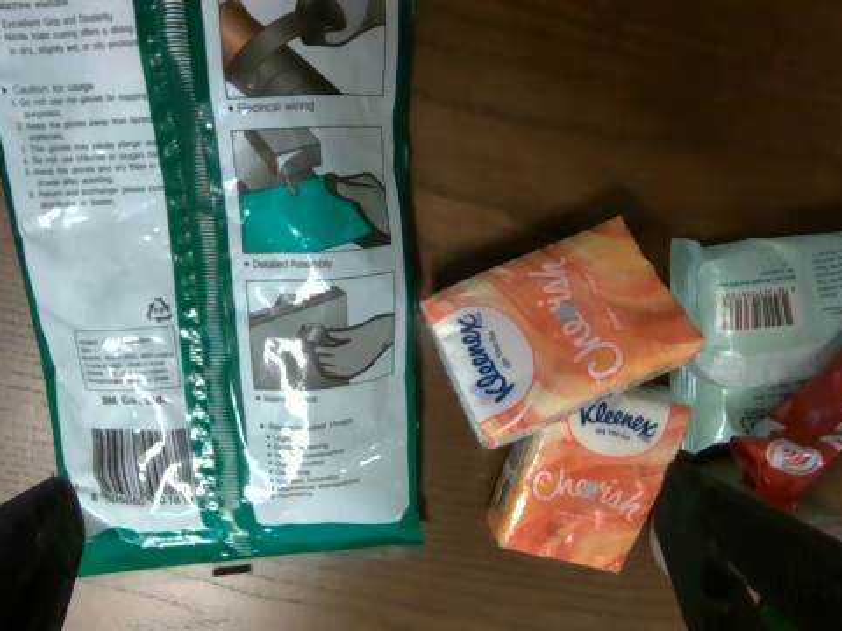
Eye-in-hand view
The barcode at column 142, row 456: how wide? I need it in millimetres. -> Roughly 38mm.
